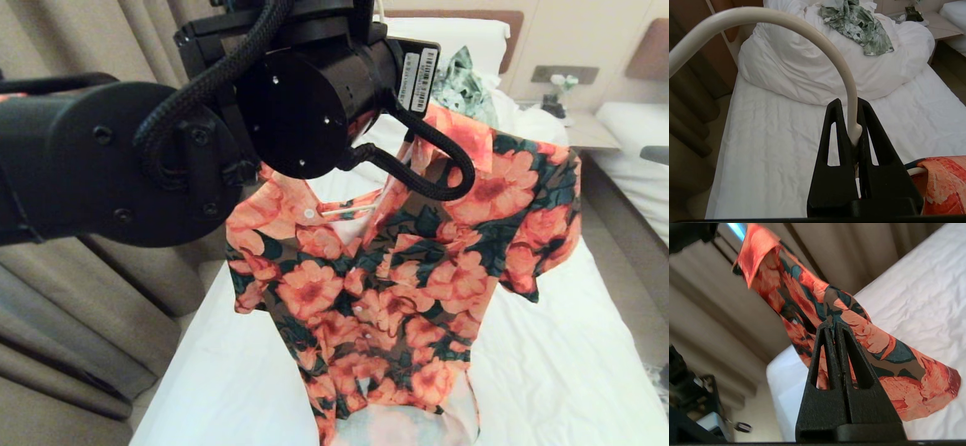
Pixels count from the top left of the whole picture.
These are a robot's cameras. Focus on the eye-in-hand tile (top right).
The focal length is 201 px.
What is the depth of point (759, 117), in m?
1.04
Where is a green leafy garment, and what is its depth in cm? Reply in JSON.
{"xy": [858, 26], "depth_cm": 90.6}
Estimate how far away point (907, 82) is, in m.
1.10
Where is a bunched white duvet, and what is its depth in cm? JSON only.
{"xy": [805, 68], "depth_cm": 97.8}
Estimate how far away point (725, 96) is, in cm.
202.3
